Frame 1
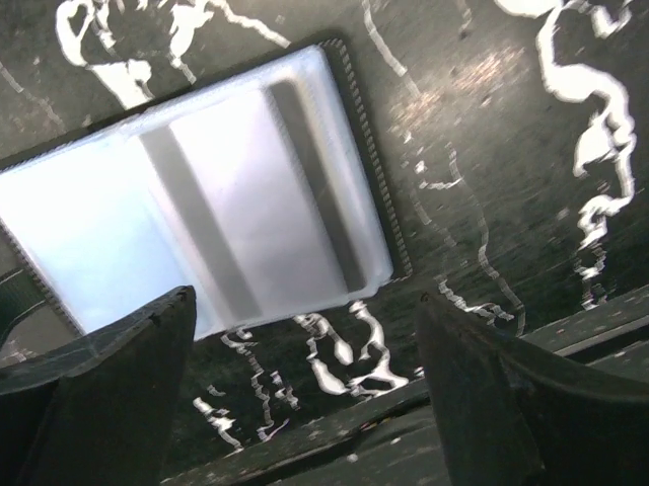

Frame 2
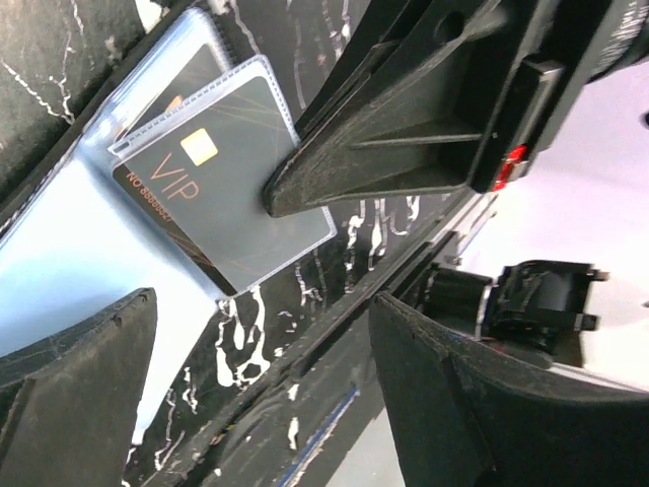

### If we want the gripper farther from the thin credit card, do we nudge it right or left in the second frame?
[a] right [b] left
a

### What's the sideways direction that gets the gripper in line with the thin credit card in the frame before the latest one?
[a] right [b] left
b

